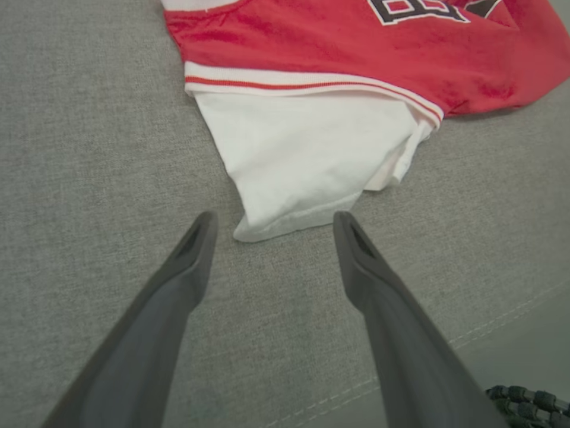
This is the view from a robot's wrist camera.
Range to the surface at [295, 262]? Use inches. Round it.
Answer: 6 in.
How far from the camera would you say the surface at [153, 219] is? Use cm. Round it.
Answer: 13 cm.
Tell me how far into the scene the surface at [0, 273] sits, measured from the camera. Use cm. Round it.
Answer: 11 cm.
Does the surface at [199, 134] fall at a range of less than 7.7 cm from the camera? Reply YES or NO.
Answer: NO.
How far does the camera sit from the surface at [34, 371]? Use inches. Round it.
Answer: 4 in.
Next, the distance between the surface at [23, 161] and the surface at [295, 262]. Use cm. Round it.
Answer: 14 cm.
